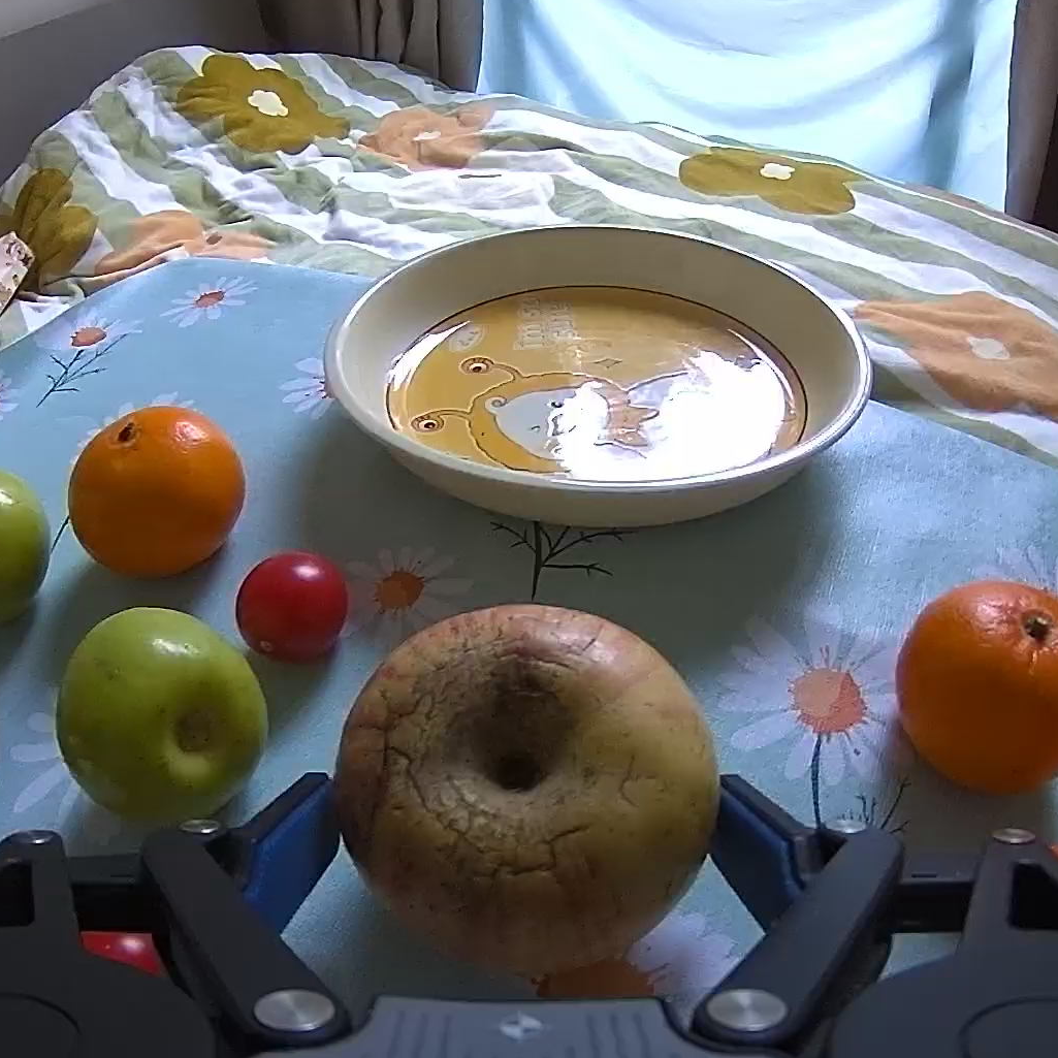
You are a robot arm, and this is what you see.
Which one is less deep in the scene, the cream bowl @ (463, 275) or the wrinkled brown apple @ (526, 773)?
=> The nearer one is the wrinkled brown apple.
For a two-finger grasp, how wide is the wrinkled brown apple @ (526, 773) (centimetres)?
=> Just about 6 centimetres.
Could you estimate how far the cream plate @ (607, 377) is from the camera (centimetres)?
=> The cream plate @ (607, 377) sits about 29 centimetres away.
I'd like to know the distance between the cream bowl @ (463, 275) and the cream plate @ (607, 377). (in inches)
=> Just about 4 inches.
